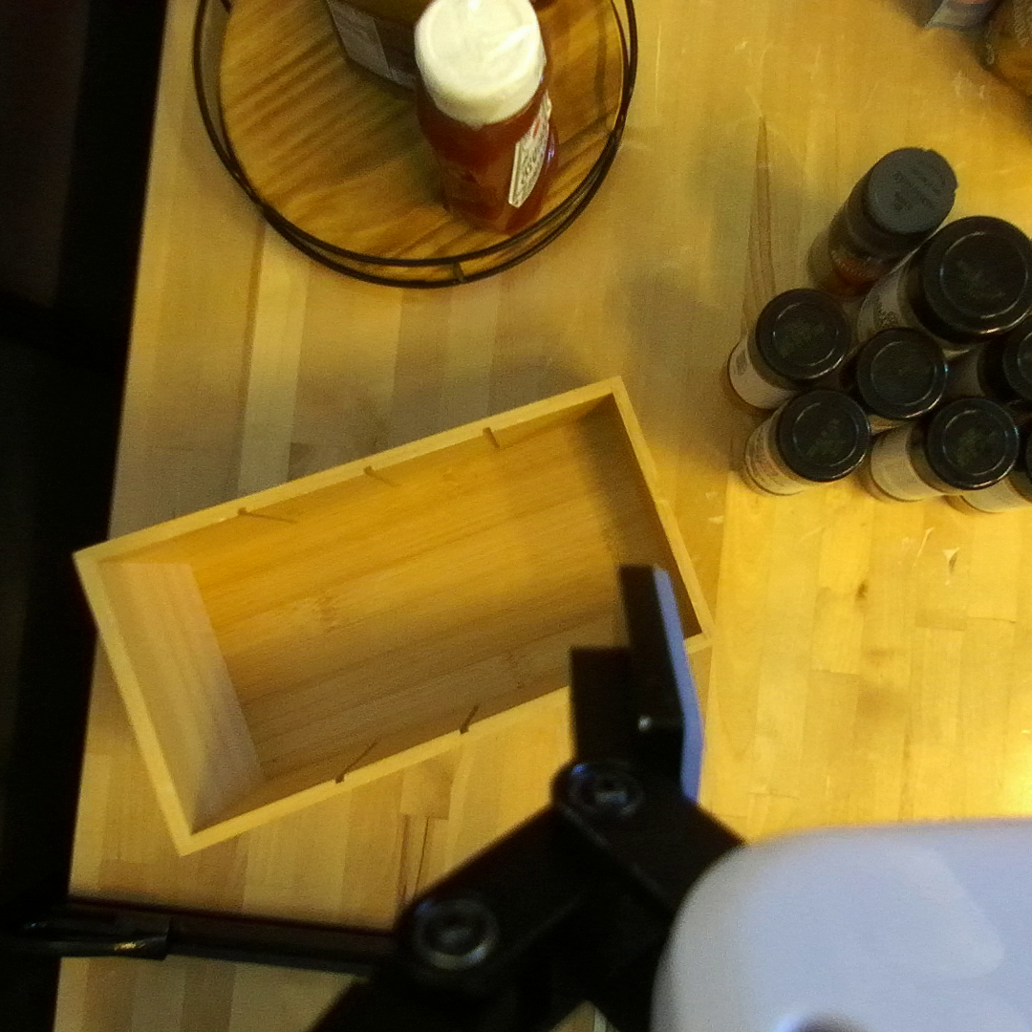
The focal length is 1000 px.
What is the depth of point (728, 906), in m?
0.076
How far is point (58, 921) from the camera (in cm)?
54.8
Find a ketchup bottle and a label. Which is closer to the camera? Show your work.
Ketchup bottle: at (481, 55), depth ≈ 39.8 cm
Label: at (531, 148), depth ≈ 46.6 cm
Depths: 39.8 < 46.6
Answer: ketchup bottle
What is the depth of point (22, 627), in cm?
75.5
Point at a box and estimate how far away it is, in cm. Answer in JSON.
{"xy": [354, 611], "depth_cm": 57.2}
